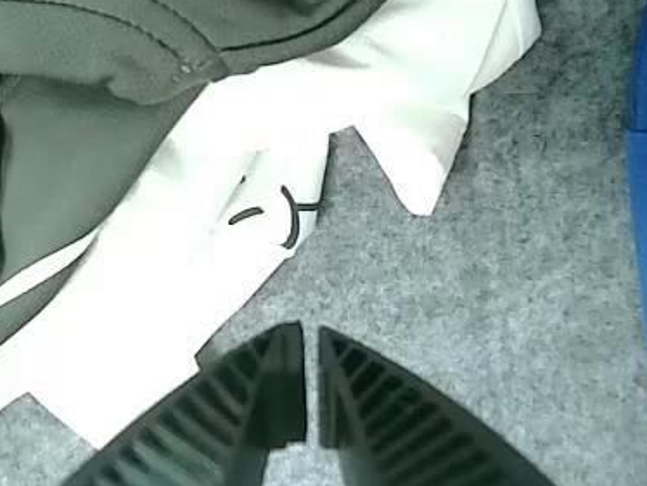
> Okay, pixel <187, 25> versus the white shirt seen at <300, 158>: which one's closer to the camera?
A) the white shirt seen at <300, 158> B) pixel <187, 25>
B)
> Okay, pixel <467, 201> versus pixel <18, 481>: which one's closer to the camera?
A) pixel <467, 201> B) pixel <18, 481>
A)
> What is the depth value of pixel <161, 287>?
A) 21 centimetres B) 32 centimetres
A)
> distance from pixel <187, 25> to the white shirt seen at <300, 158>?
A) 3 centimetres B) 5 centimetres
B)
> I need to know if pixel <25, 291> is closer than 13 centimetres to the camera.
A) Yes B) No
B)
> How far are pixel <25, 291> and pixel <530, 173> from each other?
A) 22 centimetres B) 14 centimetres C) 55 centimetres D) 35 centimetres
B)
